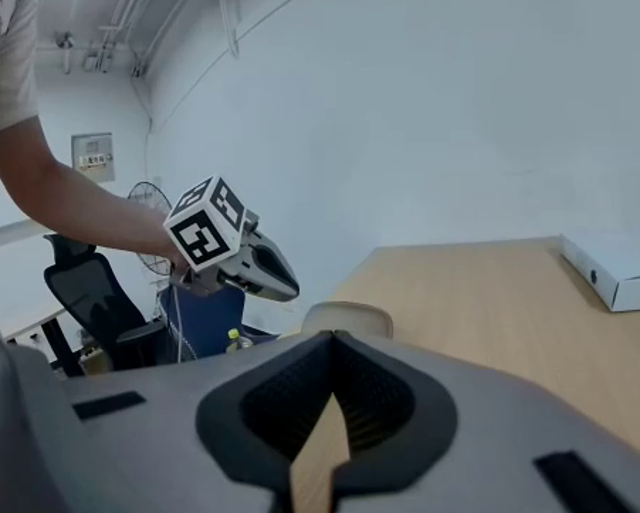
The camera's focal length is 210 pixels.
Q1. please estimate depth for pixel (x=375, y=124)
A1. around 72.8 cm

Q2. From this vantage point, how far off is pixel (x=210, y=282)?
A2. around 25.6 cm

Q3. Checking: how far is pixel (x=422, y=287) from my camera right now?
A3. around 48.6 cm

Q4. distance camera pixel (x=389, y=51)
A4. around 58.4 cm

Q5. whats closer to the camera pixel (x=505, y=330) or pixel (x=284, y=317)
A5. pixel (x=505, y=330)

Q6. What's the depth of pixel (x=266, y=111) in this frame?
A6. around 98.3 cm

